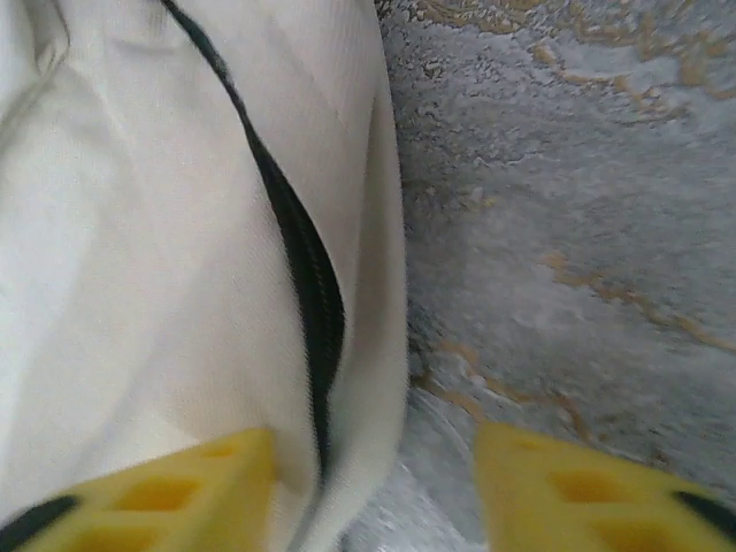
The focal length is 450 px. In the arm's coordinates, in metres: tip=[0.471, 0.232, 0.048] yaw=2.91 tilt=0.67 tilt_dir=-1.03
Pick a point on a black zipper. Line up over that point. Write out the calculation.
Black zipper: at (305, 277)
Going straight down, the gripper lands at: (393, 433)
Gap right in the picture ≈ -0.010 m
Gap up in the picture ≈ 0.036 m
Picture right, in the arm's axes = (cos(yaw), sin(yaw)) = (cos(2.91), sin(2.91)) = (-0.973, 0.230)
Picture up, in the arm's axes = (-sin(yaw), cos(yaw)) = (-0.230, -0.973)
Move = gap right * picture right + gap up * picture up = -0.010 * (-0.973, 0.230) + 0.036 * (-0.230, -0.973) = (0.001, -0.037) m
Goal = tip + move = (0.471, 0.232) + (0.001, -0.037) = (0.472, 0.195) m
Length of the move = sqrt(0.001^2 + (-0.037)^2) = 0.037 m
Already lined up (within 0.02 m)? 0.037 >= 0.02, so no
